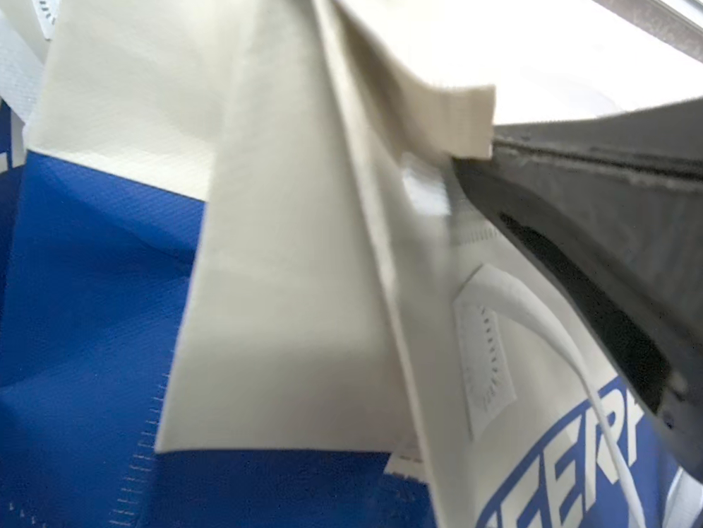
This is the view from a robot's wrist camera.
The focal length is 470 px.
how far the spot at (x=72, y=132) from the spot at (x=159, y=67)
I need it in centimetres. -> Approx. 3.1 centimeters
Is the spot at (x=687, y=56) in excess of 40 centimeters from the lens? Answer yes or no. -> Yes
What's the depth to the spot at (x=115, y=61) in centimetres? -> Approx. 15.9 centimeters
